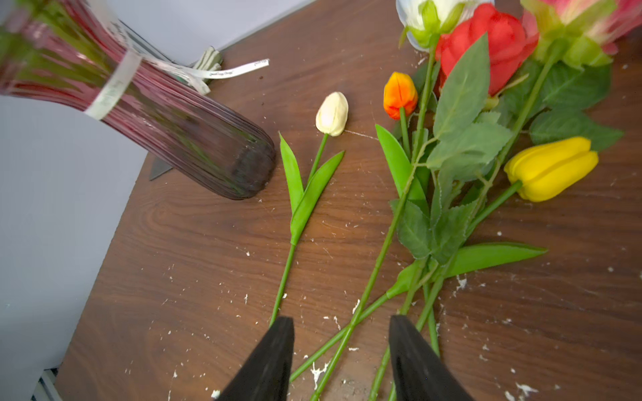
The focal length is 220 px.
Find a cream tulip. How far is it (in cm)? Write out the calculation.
Position in the image: (331, 114)
Edge pixels: (319, 109), (347, 117)
Size in pixels = sqrt((347 - 319)^2 + (117 - 109)^2) = 29 px
Real size: about 3.4 cm
Distance = focal length * real size / size in pixels = 220 * 3.4 / 29 = 25.8 cm
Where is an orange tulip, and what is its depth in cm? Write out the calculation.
Position in the image: (400, 94)
Edge pixels: (400, 73), (400, 118)
Size in pixels = 118 - 73 = 45 px
Real size: about 4.2 cm
Distance = focal length * real size / size in pixels = 220 * 4.2 / 45 = 20.5 cm
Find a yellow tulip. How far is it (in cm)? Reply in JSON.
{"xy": [552, 167], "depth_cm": 14.2}
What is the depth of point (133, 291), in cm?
40.2
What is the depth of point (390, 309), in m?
0.190
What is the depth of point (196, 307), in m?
0.306
